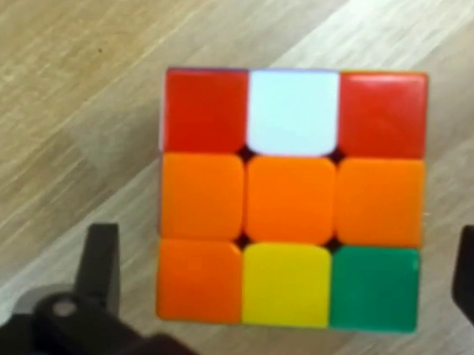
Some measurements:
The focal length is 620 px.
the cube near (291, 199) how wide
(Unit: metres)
About 0.06 m, judging by the image.
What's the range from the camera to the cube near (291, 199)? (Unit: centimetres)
Around 14 cm.
